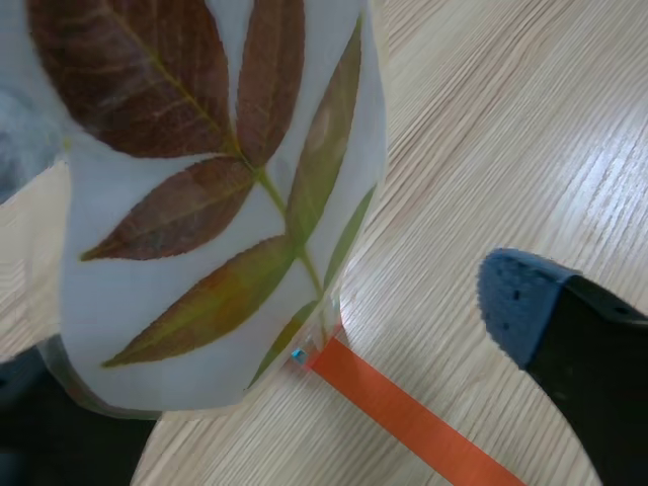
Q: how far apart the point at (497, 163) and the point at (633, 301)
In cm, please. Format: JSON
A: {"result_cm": 10.8}
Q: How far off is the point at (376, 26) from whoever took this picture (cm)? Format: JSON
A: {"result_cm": 30.8}
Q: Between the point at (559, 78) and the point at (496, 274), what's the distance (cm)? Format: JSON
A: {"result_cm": 23.8}
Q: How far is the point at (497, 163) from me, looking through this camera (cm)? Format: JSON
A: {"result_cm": 25.2}
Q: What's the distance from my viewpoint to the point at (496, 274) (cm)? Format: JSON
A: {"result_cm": 11.3}
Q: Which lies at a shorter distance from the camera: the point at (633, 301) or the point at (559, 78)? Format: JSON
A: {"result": "point at (633, 301)"}
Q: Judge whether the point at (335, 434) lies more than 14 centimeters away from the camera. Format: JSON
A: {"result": true}
